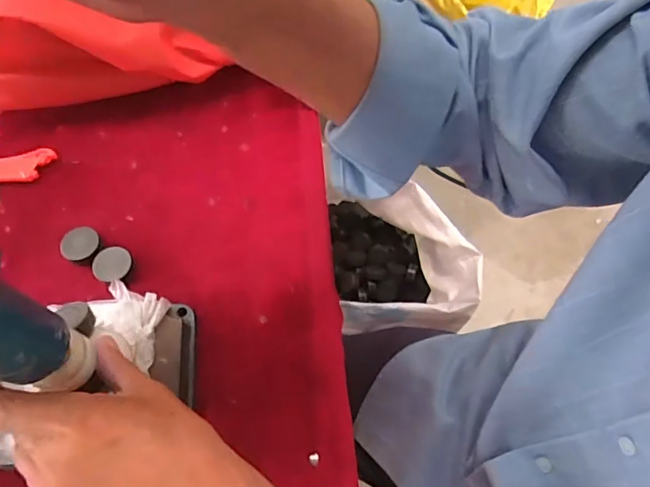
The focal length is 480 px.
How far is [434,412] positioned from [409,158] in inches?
12.32

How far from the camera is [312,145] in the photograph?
18.86 inches

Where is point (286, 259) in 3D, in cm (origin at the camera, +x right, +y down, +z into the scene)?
(-3.4, 1.4, 42.6)

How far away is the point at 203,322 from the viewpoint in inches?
16.16

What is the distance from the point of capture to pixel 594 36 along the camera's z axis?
10.43 inches

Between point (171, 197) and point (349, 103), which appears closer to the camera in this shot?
point (349, 103)

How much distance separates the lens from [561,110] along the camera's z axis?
285mm

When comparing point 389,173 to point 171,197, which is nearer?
point 389,173

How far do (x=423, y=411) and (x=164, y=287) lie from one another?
0.30 meters

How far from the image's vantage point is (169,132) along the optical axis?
493 millimetres

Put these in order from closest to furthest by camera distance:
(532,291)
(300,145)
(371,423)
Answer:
(300,145) → (371,423) → (532,291)

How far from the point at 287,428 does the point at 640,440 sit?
0.23 meters

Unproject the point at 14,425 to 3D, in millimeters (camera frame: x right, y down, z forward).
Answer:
(-161, 95, 252)

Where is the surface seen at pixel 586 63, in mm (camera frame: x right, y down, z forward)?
(147, -101, 272)

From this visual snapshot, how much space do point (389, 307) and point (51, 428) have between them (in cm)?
43.5

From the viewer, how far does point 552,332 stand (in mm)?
321

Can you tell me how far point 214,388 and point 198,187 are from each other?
19.0 cm

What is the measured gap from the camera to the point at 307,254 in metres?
0.43

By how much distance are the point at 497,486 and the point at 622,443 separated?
0.396 ft

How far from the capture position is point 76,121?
0.49 meters

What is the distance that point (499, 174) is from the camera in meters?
0.34

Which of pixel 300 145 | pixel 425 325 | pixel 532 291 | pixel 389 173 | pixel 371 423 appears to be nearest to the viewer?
pixel 389 173
